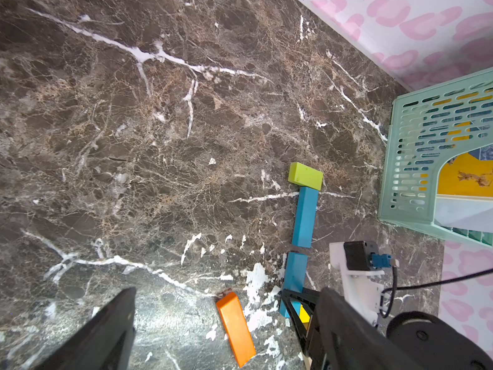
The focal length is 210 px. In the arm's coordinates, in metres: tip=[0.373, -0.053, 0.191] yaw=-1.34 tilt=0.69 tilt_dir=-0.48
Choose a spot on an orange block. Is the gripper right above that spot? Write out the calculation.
Orange block: pixel (229, 305)
Spot straight below the gripper: (157, 233)
Error right in the picture ~ 0.091 m
Error up in the picture ~ -0.096 m
Picture right, in the arm's axes = (cos(yaw), sin(yaw)) = (cos(-1.34), sin(-1.34)) = (0.229, -0.973)
Picture up, in the arm's axes = (-sin(yaw), cos(yaw)) = (0.973, 0.229)
Move = error right * picture right + error up * picture up = 0.091 * (0.229, -0.973) + (-0.096) * (0.973, 0.229) = (-0.073, -0.111) m
Goal = tip + move = (0.373, -0.053) + (-0.073, -0.111) = (0.300, -0.164) m
Distance to move = sqrt((-0.073)**2 + (-0.111)**2) = 0.133 m
Lined up (within 0.02 m)? 0.133 >= 0.02, so no
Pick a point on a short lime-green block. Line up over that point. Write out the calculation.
Short lime-green block: pixel (306, 177)
Spot straight below the gripper: (157, 233)
Error right in the picture ~ 0.226 m
Error up in the picture ~ 0.068 m
Picture right, in the arm's axes = (cos(yaw), sin(yaw)) = (cos(-1.34), sin(-1.34)) = (0.229, -0.973)
Picture up, in the arm's axes = (-sin(yaw), cos(yaw)) = (0.973, 0.229)
Move = error right * picture right + error up * picture up = 0.226 * (0.229, -0.973) + 0.068 * (0.973, 0.229) = (0.118, -0.204) m
Goal = tip + move = (0.373, -0.053) + (0.118, -0.204) = (0.491, -0.257) m
Distance to move = sqrt(0.118**2 + (-0.204)**2) = 0.236 m
Already lined up (within 0.02 m)? 0.236 >= 0.02, so no
